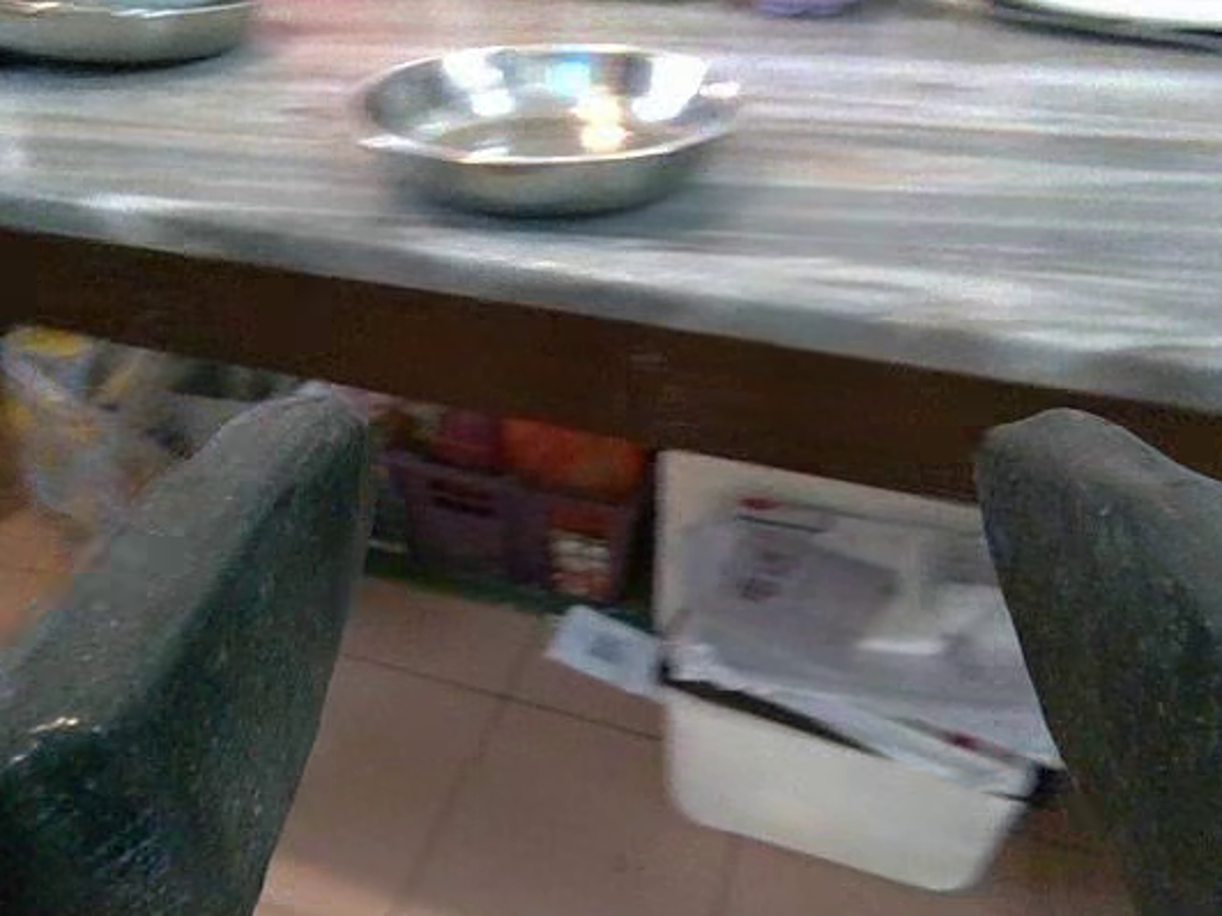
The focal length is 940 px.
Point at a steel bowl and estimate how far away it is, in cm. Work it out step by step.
Location: (546, 118)
Edges: (360, 130), (732, 130)
Size in pixels = 732 − 360 = 372 px
True size ≈ 14.3 cm
Distance from the camera = focal length × true size / size in pixels = 940 × 14.3 / 372 = 36.1 cm
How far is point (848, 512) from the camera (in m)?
0.872
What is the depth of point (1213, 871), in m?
0.064
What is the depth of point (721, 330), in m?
0.300
